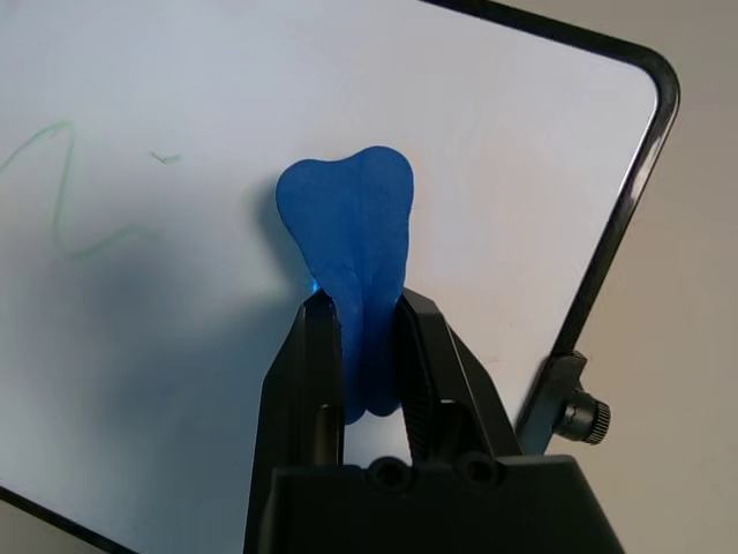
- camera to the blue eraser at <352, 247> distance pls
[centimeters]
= 11.8
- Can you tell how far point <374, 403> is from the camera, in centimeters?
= 12.9
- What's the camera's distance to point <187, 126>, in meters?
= 0.162
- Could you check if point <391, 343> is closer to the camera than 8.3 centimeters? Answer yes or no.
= no
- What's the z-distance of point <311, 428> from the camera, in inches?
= 3.0
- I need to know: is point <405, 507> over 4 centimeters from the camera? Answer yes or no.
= yes
